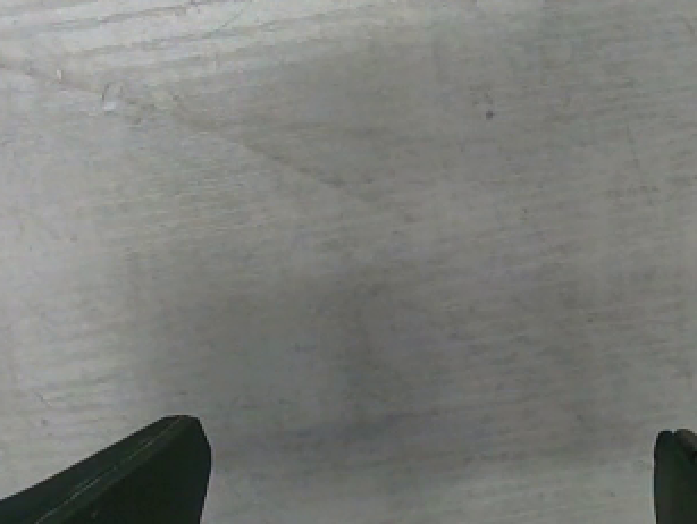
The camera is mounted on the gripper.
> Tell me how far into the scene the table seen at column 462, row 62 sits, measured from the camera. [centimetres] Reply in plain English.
In camera coordinates, the table seen at column 462, row 62 has a depth of 16.5 centimetres.
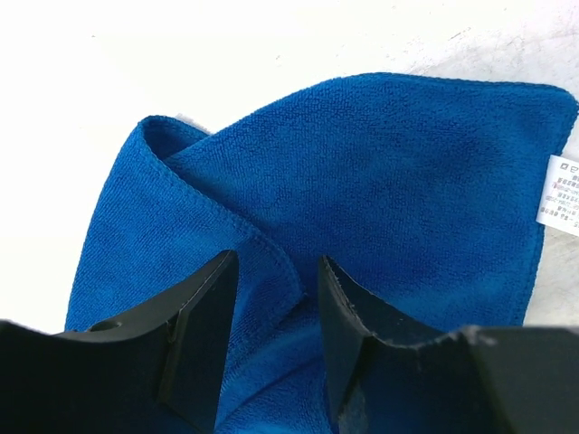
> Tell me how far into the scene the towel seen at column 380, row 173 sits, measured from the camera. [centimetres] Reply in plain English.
In camera coordinates, the towel seen at column 380, row 173 has a depth of 14.1 centimetres.
